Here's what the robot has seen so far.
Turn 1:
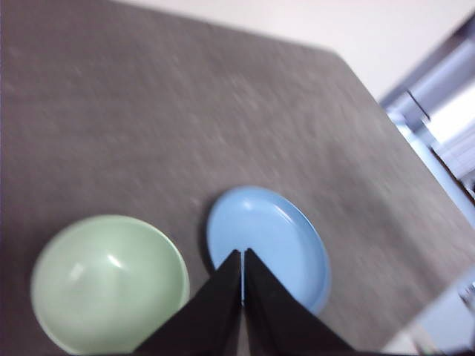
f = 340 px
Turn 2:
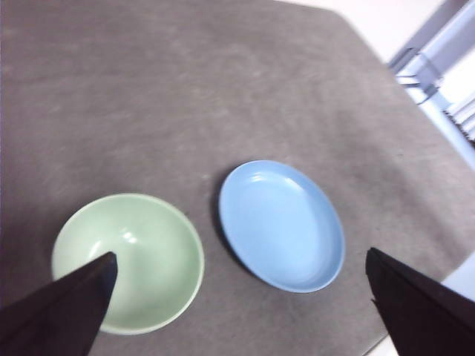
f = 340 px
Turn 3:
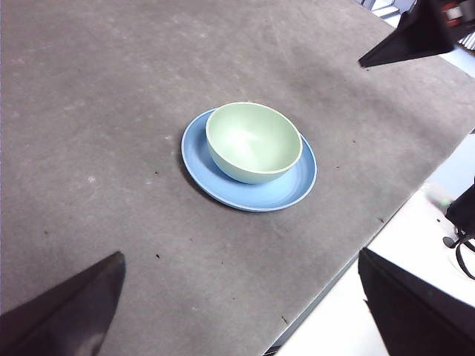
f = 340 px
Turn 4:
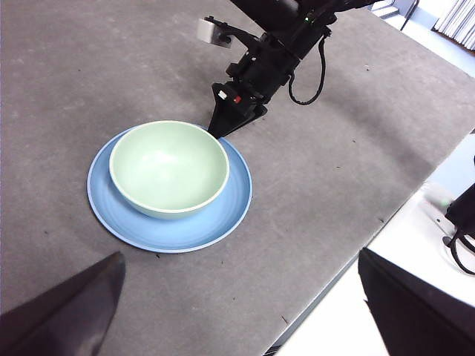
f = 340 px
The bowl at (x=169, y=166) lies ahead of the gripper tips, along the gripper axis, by 32.9 cm.
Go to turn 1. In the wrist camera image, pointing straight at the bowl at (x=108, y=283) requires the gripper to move down.
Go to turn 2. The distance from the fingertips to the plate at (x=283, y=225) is 37.3 cm.
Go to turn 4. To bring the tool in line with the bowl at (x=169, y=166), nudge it left.
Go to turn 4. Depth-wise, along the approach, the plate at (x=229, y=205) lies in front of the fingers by 29.2 cm.
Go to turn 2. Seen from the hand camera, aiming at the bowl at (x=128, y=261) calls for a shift down.
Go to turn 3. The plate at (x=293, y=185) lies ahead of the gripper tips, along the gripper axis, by 34.5 cm.
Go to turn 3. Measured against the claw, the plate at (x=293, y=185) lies right.
